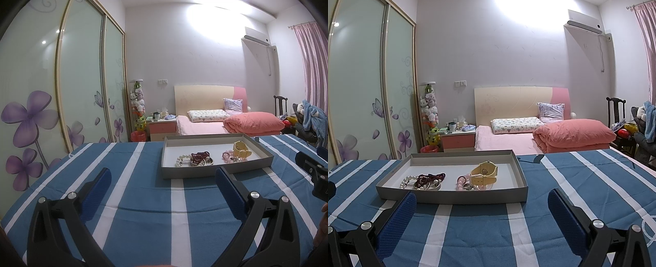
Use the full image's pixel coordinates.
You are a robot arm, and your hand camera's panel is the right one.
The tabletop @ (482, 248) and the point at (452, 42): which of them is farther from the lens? The point at (452, 42)
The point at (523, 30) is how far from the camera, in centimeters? Approximately 207.4 centimeters
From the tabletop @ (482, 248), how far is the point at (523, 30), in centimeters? Approximately 265.1 centimeters
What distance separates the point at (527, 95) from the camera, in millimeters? Approximately 2233 millimeters
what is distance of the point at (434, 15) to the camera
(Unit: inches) Approximately 75.6 inches
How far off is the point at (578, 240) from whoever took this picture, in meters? Approximately 0.059 meters
